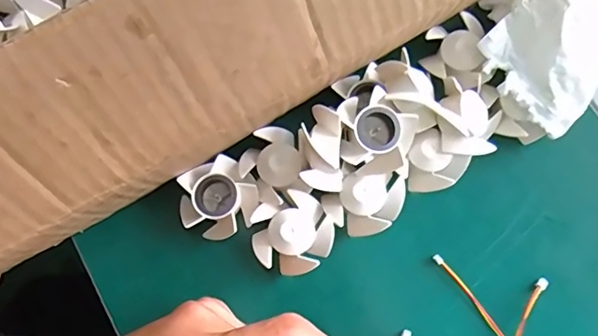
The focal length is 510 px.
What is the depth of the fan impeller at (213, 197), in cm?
28.3
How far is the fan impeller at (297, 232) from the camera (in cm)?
27.7
